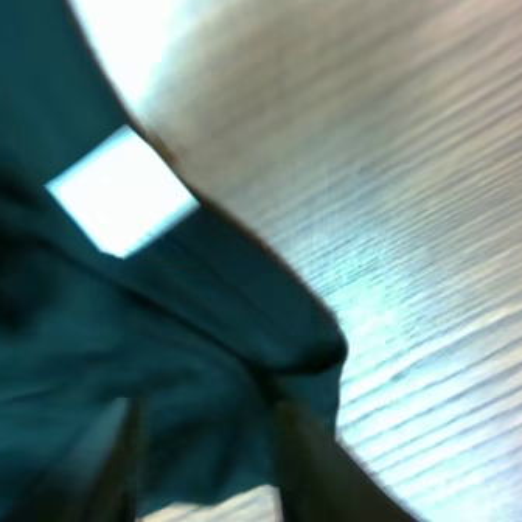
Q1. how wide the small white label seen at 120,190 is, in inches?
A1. Around 1.3in, I'd say.

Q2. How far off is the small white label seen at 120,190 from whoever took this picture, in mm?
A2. Around 150mm.

